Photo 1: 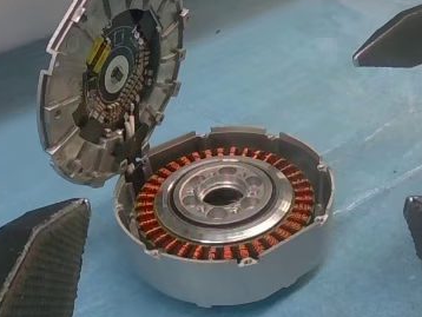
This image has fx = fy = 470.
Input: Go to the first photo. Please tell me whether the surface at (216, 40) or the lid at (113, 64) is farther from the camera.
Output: The surface at (216, 40)
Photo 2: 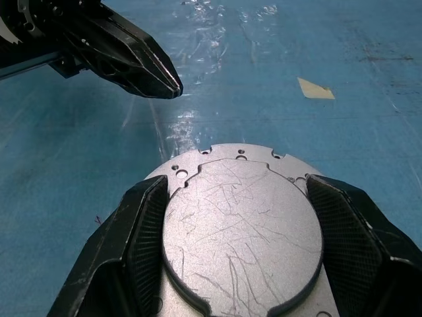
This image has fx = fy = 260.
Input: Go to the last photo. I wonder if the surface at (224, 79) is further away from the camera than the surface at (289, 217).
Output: Yep
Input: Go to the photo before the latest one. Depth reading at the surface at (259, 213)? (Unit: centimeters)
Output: 19.4 cm
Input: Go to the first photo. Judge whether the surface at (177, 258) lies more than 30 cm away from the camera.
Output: Nope
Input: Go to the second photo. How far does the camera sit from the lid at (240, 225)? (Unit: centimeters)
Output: 8.1 cm
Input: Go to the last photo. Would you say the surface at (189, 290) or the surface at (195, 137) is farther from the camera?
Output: The surface at (195, 137)
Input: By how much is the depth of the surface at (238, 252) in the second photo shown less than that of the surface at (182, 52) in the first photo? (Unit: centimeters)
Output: 14.6 cm
